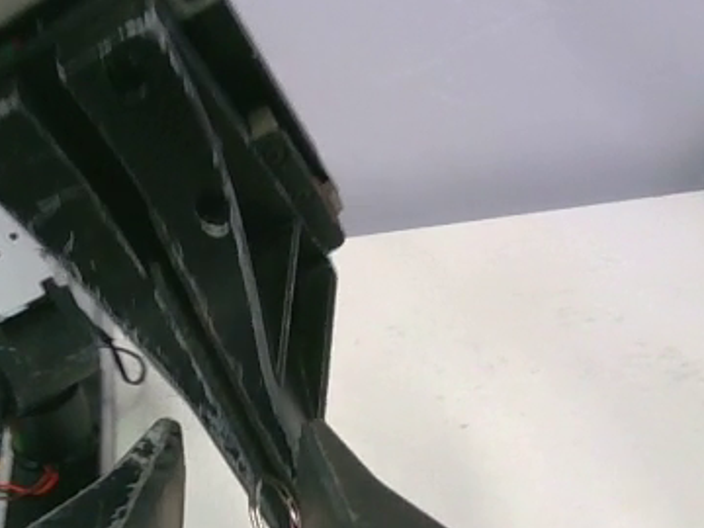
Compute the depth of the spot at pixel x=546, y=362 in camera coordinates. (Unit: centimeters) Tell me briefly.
Looking through the camera, the spot at pixel x=546, y=362 is about 66.4 centimetres away.
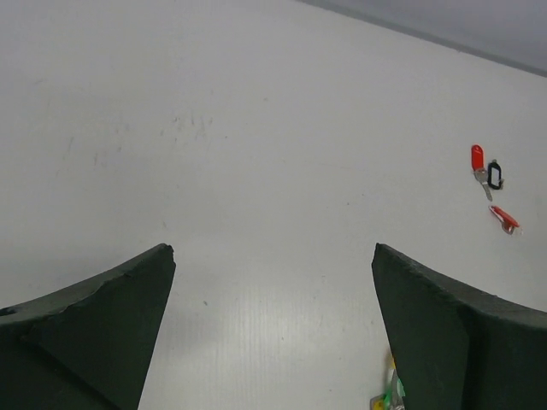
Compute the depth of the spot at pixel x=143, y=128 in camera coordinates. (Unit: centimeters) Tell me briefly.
Looking through the camera, the spot at pixel x=143, y=128 is about 36.2 centimetres away.
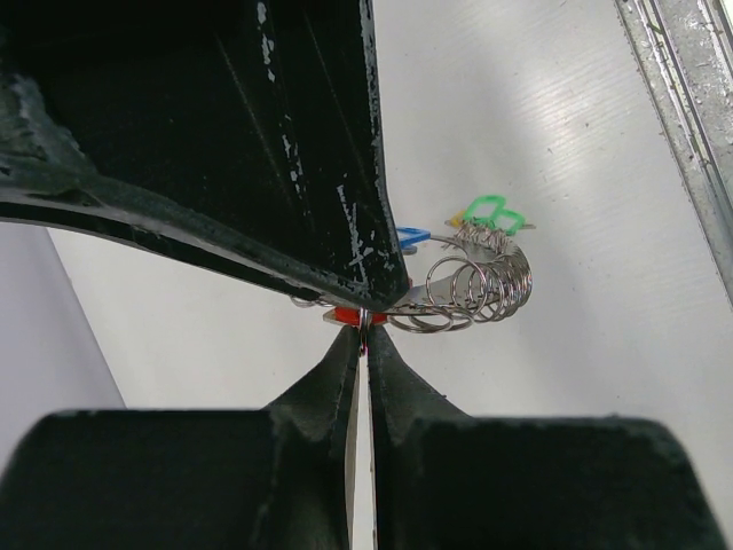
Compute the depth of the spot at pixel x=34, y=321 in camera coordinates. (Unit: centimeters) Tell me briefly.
Looking through the camera, the spot at pixel x=34, y=321 is about 60.2 centimetres away.
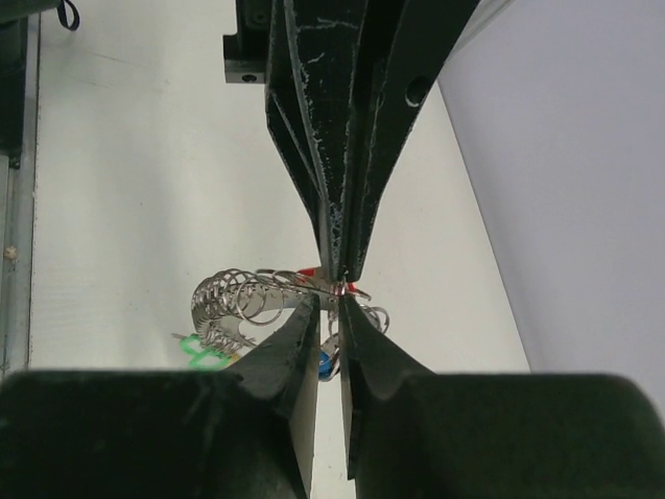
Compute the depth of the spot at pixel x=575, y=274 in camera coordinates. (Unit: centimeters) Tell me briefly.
Looking through the camera, the spot at pixel x=575, y=274 is about 66.9 centimetres away.
